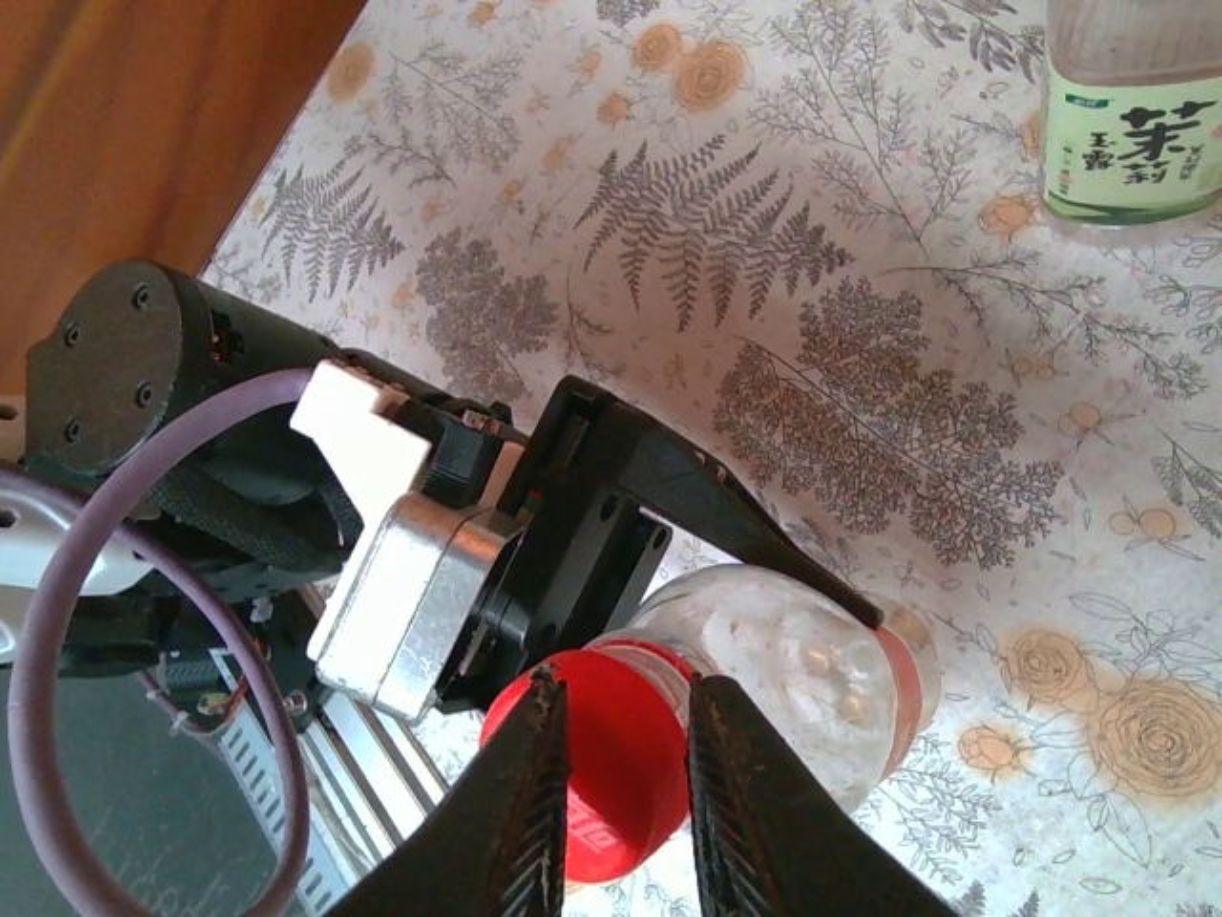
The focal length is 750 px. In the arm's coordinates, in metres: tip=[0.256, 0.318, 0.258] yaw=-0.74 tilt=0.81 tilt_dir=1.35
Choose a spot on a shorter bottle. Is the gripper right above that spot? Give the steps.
Shorter bottle: at (846, 688)
Going straight down, the gripper lands at: (649, 709)
Offset right in the picture ~ 0.010 m
Offset up in the picture ~ -0.003 m
Picture right, in the arm's axes = (cos(yaw), sin(yaw)) = (cos(-0.74), sin(-0.74)) = (0.738, -0.674)
Picture up, in the arm's axes = (-sin(yaw), cos(yaw)) = (0.674, 0.738)
Move = offset right * picture right + offset up * picture up = 0.010 * (0.738, -0.674) + (-0.003) * (0.674, 0.738) = (0.005, -0.009) m
Goal = tip + move = (0.256, 0.318) + (0.005, -0.009) = (0.261, 0.309) m
Length of the move = sqrt(0.005**2 + (-0.009)**2) = 0.010 m
Lined up (within 0.02 m)? 0.010 < 0.02, so yes
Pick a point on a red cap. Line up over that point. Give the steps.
Red cap: at (625, 734)
Going straight down, the gripper lands at: (649, 709)
Offset right in the picture ~ -0.002 m
Offset up in the picture ~ -0.003 m
Picture right, in the arm's axes = (cos(yaw), sin(yaw)) = (cos(-0.74), sin(-0.74)) = (0.738, -0.674)
Picture up, in the arm's axes = (-sin(yaw), cos(yaw)) = (0.674, 0.738)
Move = offset right * picture right + offset up * picture up = -0.002 * (0.738, -0.674) + (-0.003) * (0.674, 0.738) = (-0.003, -0.001) m
Goal = tip + move = (0.256, 0.318) + (-0.003, -0.001) = (0.253, 0.317) m
Length of the move = sqrt((-0.003)**2 + (-0.001)**2) = 0.003 m
Already lined up (within 0.02 m)? 0.003 < 0.02, so yes
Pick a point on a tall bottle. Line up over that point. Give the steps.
Tall bottle: at (1135, 65)
Going straight down, the gripper lands at: (649, 709)
Offset right in the picture ~ 0.088 m
Offset up in the picture ~ 0.151 m
Picture right, in the arm's axes = (cos(yaw), sin(yaw)) = (cos(-0.74), sin(-0.74)) = (0.738, -0.674)
Picture up, in the arm's axes = (-sin(yaw), cos(yaw)) = (0.674, 0.738)
Move = offset right * picture right + offset up * picture up = 0.088 * (0.738, -0.674) + 0.151 * (0.674, 0.738) = (0.167, 0.052) m
Goal = tip + move = (0.256, 0.318) + (0.167, 0.052) = (0.423, 0.370) m
Length of the move = sqrt(0.167**2 + 0.052**2) = 0.175 m
Already lined up (within 0.02 m)? 0.175 >= 0.02, so no
